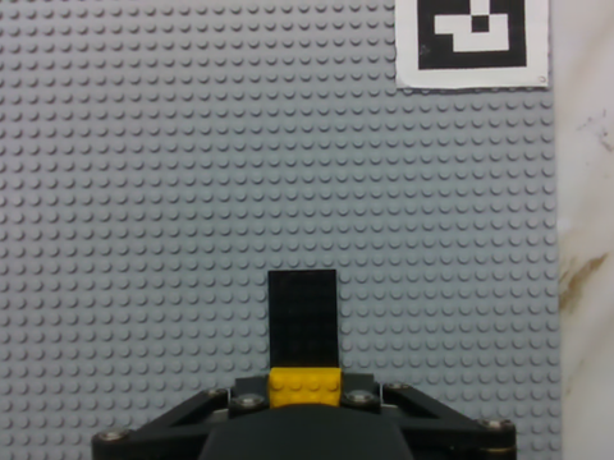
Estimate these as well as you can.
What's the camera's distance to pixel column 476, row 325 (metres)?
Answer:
About 0.271 m from the camera.
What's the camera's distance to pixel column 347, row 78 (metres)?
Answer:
About 0.270 m from the camera.
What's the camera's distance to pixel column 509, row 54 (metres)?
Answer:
About 0.269 m from the camera.
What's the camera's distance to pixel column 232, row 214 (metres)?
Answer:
About 0.271 m from the camera.
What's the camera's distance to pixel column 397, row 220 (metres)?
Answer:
About 0.271 m from the camera.
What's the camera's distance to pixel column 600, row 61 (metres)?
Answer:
About 0.271 m from the camera.
